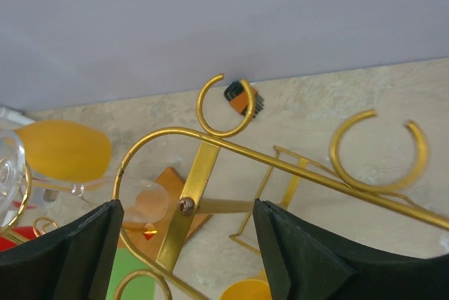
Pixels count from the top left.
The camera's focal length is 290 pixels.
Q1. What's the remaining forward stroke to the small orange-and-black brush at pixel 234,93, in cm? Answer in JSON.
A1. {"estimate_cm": 34.1}

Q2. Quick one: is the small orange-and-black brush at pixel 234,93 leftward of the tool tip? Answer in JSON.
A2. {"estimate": false}

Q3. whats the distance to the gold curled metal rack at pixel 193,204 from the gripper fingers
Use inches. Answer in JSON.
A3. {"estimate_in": 0.3}

